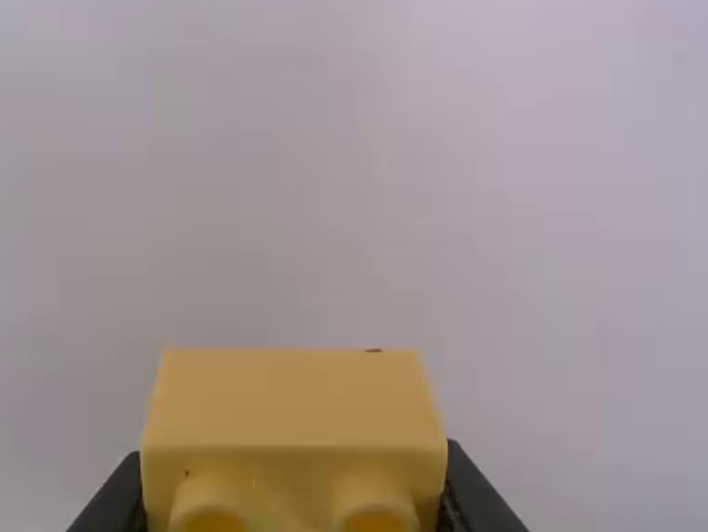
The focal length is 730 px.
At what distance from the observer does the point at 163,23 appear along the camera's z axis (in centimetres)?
15.4

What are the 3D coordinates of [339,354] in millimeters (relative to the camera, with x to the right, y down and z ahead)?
(-2, 12, 97)

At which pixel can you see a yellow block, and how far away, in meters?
(295, 401), 0.085 meters

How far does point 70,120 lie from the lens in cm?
16.1

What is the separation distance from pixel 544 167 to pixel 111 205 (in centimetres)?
10.0

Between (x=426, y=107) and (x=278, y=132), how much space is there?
0.109ft

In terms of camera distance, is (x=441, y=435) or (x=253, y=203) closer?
(x=441, y=435)

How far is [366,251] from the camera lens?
174 mm

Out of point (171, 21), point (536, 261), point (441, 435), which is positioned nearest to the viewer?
point (441, 435)

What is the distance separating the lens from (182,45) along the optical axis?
0.156m

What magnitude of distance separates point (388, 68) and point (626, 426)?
10.7cm

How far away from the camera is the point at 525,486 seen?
0.643 ft

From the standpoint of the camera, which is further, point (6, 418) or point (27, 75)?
point (6, 418)

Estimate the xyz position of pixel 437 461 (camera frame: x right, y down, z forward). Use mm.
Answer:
(9, 21, 81)

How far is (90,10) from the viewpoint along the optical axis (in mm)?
153

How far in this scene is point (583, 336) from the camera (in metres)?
0.182

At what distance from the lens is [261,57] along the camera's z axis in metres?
0.157
